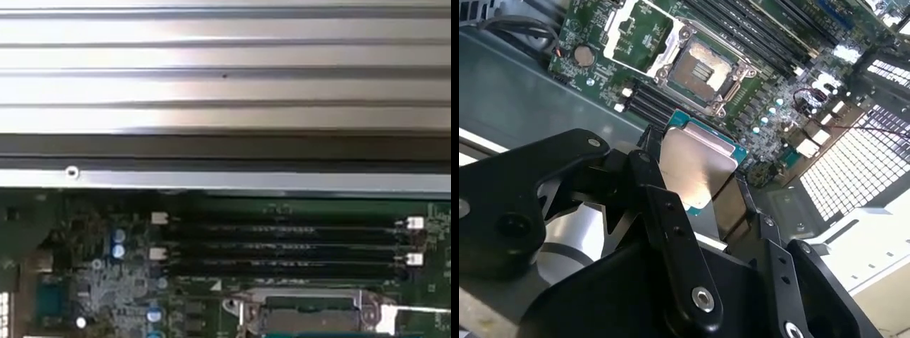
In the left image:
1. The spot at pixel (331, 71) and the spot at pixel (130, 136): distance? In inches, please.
7.8 in
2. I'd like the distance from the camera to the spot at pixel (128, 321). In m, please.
0.344 m
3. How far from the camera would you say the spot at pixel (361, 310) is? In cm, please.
31.9 cm
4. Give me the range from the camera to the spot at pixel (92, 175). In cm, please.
20.4 cm
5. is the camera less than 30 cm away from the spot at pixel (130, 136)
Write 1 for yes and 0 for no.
1
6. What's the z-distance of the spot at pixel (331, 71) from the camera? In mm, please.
367 mm
